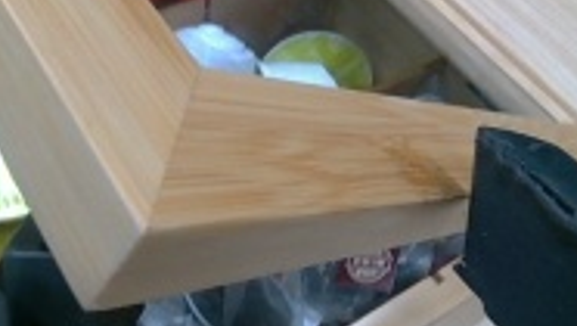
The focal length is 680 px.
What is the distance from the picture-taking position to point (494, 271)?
9.3cm

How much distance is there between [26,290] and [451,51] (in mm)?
226

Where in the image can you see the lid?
[107,91]

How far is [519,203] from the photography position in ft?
0.283

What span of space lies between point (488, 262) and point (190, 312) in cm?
12.6

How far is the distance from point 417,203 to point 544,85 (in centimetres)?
17.5

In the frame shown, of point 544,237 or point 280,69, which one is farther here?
point 280,69

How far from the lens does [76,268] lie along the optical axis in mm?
69

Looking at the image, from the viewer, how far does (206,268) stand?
0.077 metres

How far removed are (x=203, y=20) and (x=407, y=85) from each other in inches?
3.35

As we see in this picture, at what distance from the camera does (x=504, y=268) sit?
0.090m

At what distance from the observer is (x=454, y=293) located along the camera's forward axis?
20.9 cm

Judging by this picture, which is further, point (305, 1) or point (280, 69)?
point (305, 1)

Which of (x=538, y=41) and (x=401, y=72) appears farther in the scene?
(x=538, y=41)

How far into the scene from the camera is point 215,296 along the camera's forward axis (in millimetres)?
208

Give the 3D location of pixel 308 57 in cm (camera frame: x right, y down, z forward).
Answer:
(0.8, -4.4, 27.9)

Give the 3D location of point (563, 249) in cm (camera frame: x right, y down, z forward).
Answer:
(3.0, 1.0, 7.7)

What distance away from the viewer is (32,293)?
0.238ft
